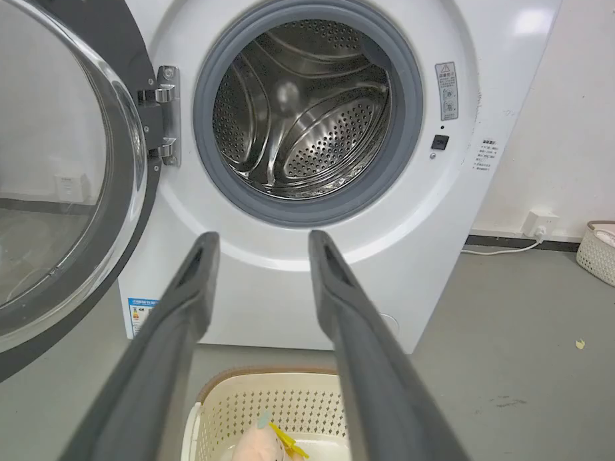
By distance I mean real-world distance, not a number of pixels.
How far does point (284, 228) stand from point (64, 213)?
32.7 centimetres

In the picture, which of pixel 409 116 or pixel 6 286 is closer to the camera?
pixel 6 286

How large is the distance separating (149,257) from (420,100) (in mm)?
493

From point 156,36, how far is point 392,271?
52.2cm

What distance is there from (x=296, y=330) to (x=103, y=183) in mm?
458

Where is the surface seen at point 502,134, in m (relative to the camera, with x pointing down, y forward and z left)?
(-0.142, 0.501, -0.285)

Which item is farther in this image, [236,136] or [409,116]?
[236,136]

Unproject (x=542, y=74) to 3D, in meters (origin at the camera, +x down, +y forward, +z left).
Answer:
(-0.460, 0.993, -0.688)

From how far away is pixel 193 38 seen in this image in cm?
40.4

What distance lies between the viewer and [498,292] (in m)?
1.053

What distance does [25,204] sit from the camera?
282mm

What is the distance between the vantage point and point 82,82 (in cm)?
27.1

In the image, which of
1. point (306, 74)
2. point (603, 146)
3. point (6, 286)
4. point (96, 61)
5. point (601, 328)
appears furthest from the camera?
point (603, 146)

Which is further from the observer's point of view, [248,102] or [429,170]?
[248,102]

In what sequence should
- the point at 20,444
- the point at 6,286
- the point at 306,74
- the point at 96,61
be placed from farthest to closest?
the point at 306,74
the point at 20,444
the point at 6,286
the point at 96,61

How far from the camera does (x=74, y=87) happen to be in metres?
0.270

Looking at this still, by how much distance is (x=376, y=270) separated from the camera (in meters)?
0.604

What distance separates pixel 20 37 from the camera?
220mm

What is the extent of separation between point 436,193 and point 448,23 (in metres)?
0.243

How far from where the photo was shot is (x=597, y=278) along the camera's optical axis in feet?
3.948

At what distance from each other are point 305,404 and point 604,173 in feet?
4.272

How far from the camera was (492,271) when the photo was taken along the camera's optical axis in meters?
1.150

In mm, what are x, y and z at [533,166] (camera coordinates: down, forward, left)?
(-216, 1151, -754)
